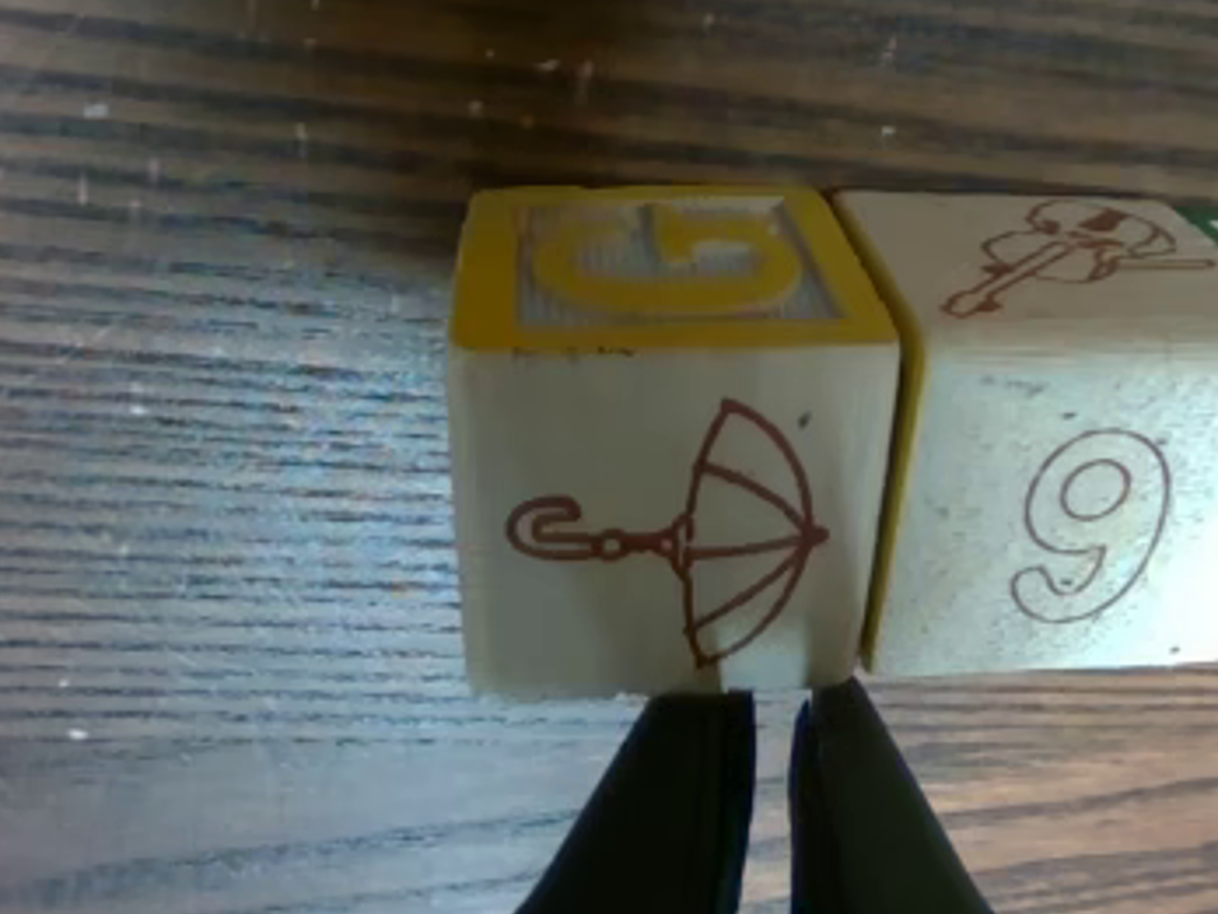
Is the width of the whitish printed cube located at [670, 344] above 5cm? Answer: no
